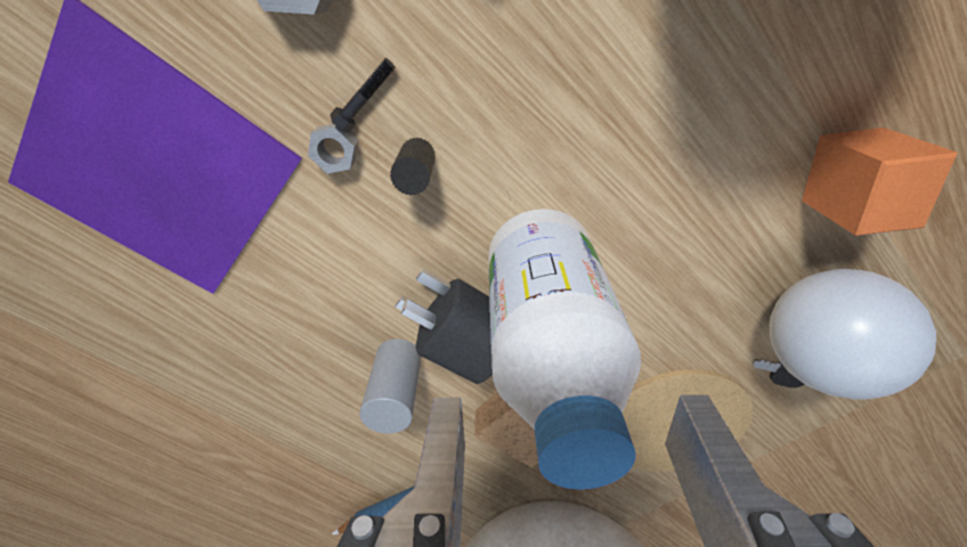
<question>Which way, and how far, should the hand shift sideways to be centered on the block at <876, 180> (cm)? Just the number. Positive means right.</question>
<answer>+13</answer>
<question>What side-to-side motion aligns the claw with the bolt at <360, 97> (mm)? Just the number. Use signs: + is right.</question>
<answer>-80</answer>
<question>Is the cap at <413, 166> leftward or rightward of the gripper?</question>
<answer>left</answer>
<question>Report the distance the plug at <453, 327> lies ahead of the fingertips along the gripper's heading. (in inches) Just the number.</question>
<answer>3</answer>
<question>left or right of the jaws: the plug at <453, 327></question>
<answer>left</answer>
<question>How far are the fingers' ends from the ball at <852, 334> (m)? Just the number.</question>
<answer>0.16</answer>
